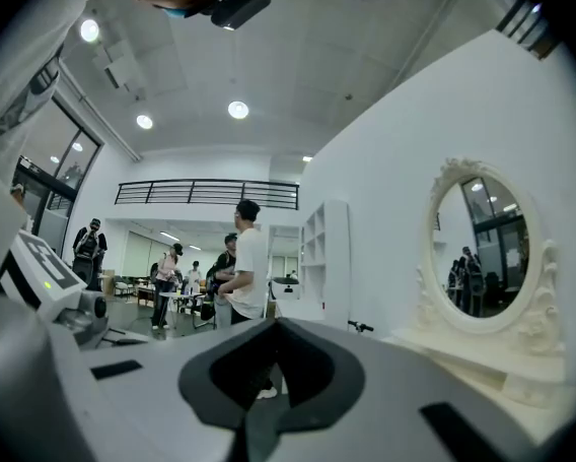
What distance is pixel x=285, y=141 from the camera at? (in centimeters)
Close to 437.2cm.
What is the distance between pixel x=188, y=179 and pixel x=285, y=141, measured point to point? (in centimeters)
I'd say 312.9cm.
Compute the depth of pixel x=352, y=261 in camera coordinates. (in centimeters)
Maybe 134.6cm.
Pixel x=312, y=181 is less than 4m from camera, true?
yes
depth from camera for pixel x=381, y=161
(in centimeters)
About 102.9cm from the camera.
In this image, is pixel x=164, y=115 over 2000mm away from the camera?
yes
